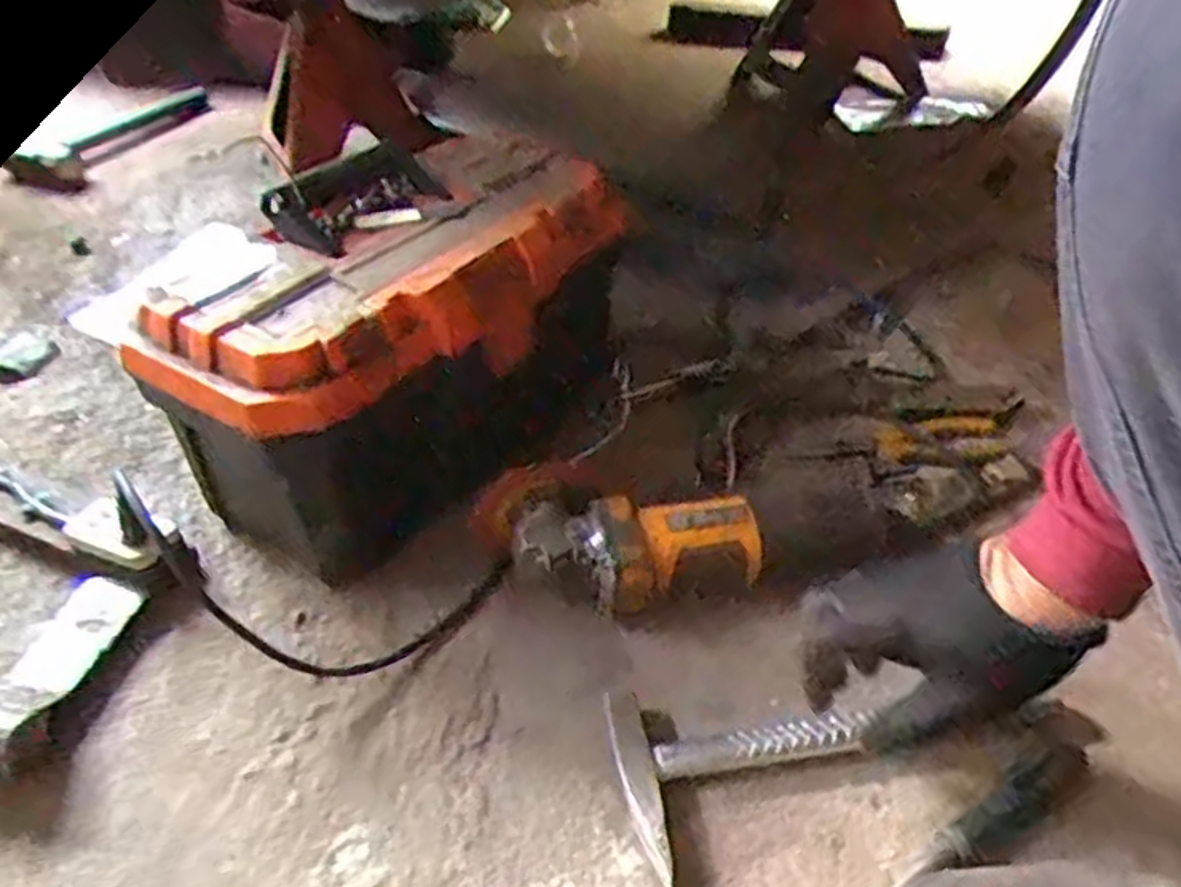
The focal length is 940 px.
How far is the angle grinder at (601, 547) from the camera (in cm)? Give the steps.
Endpoints: (472, 515), (761, 572)
Real size ≈ 20.4 cm
Apparent size = √((761 - 472)² + (572 - 515)²) = 295 px
Distance = focal length · real size / apparent size = 940 · 20.4 / 295 = 65.0 cm
